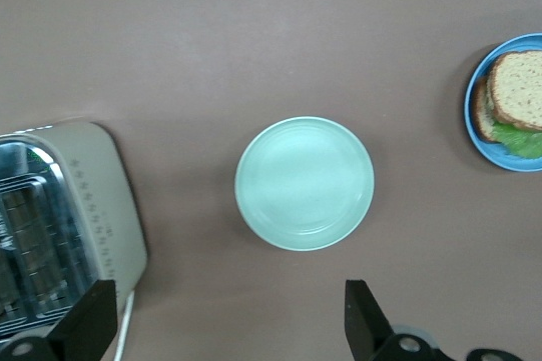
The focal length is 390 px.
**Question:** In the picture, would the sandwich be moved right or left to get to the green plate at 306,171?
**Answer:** Left.

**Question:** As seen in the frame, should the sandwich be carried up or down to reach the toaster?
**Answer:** Down.

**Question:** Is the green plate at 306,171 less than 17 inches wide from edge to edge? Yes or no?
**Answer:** Yes.

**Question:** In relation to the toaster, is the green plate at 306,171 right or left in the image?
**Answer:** Right.

